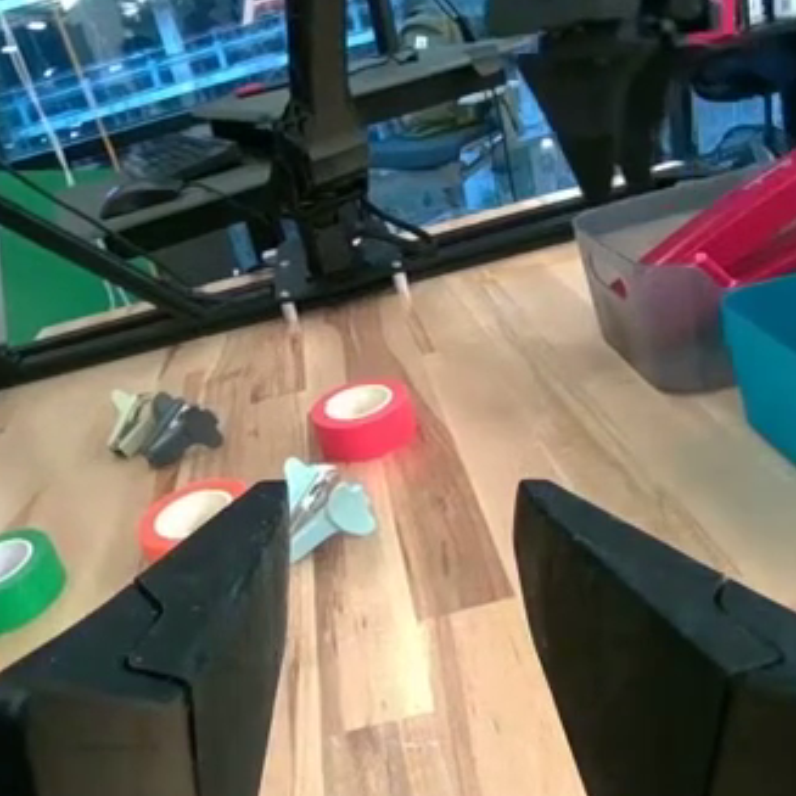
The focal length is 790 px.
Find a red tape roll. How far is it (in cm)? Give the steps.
Location: (363, 412)
Opposite edges: (314, 433), (413, 408)
Apparent size = √((413 − 314)² + (433 − 408)²) = 102 px
Actual size ≈ 6.3 cm
Depth = focal length × actual size / apparent size = 790 × 6.3 / 102 = 48.8 cm
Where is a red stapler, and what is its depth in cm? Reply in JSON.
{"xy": [780, 225], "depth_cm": 47.7}
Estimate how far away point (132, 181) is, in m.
1.255
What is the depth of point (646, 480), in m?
0.389
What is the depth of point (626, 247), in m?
0.518
